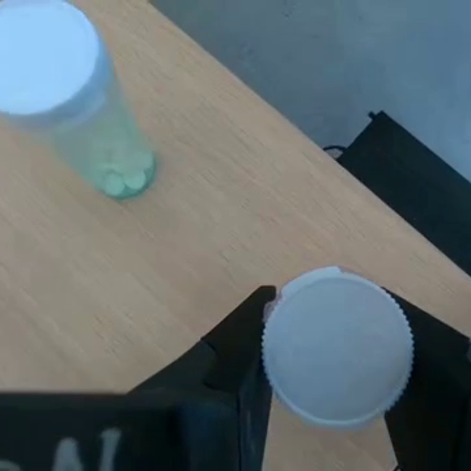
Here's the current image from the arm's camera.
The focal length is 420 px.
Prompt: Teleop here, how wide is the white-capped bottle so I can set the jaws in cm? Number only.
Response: 2.8

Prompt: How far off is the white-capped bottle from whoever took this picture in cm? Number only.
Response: 7.4

